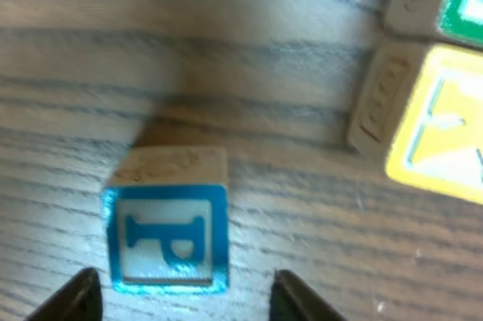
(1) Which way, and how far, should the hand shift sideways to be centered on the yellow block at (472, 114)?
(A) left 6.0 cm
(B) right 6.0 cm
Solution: B
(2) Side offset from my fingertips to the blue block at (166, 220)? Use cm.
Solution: Left 0.4 cm.
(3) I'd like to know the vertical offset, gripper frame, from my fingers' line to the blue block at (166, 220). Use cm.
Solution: Up 1.9 cm.
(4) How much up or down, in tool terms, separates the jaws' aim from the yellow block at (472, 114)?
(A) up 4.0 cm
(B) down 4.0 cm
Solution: A
